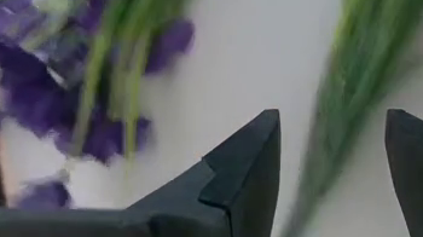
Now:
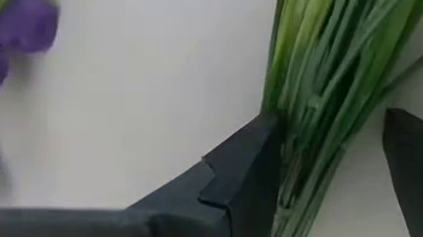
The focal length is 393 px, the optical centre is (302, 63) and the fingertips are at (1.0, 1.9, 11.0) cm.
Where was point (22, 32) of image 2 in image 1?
[174, 41]
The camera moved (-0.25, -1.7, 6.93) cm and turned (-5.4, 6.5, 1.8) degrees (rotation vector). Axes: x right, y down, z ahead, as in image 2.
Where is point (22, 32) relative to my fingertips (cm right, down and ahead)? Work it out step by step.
In image 1: (174, 41)
Lens distortion: small
With the camera's turn undone = (174, 41) rotated by (5.4, -6.5, -1.8) degrees = (120, 7)
Parallax in x = 120 - 22 = 98 px
Pixels from centre = 120 - 302 = -182 px
Depth = (focal length * move right - pixels from centre * move ahead) / parallax = (393 * (-0.25) - (-182) * 6.93) / 98 = (-98.25 - (-1261.26)) / 98 = 1163.01 / 98 = 11.9 cm
Right of the camera = (x - centre x) * depth / focal length = (22 - 302) * 11.9 / 393 = -8.5 cm
Down from the camera = (y - centre y) * depth / focal length = (32 - 63) * 11.9 / 393 = -0.9 cm
From the fingertips = (right, down, depth) - fingertips = (-8.5, -0.9, 11.9) - (1.0, 1.9, 11.0) = (-9.5, -2.8, 0.9) cm
Would closing now pinch that exact spot? no
